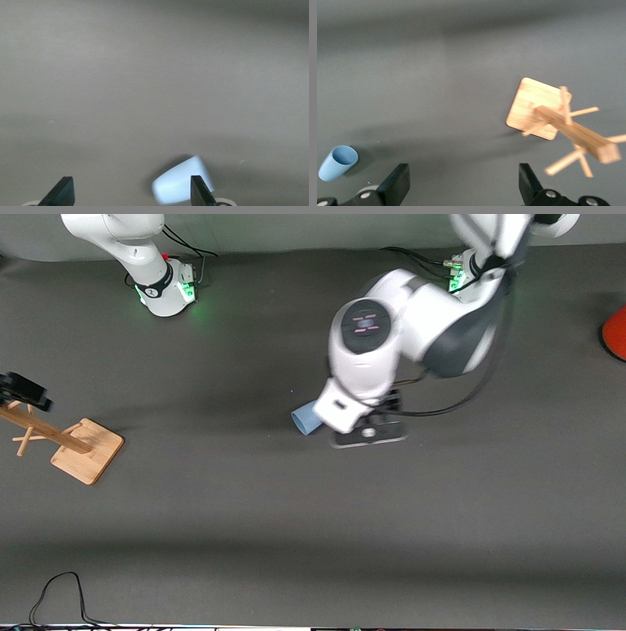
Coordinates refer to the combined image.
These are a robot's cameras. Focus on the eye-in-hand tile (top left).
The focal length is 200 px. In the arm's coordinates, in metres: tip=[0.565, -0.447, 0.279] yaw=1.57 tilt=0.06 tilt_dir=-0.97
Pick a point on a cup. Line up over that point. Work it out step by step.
Cup: at (181, 181)
Going straight down, the gripper lands at: (147, 125)
Offset right in the image ≈ 0.072 m
Offset up in the image ≈ -0.114 m
Image right, in the arm's axes = (cos(yaw), sin(yaw)) = (cos(1.57), sin(1.57)) = (0.001, 1.000)
Image up, in the arm's axes = (-sin(yaw), cos(yaw)) = (-1.000, 0.001)
Move = offset right * image right + offset up * image up = 0.072 * (0.001, 1.000) + (-0.114) * (-1.000, 0.001) = (0.114, 0.072) m
Target = tip + move = (0.565, -0.447) + (0.114, 0.072) = (0.679, -0.375) m
Length of the move = sqrt(0.114^2 + 0.072^2) = 0.135 m
Lined up before the move (within 0.02 m)? 0.135 >= 0.02, so no
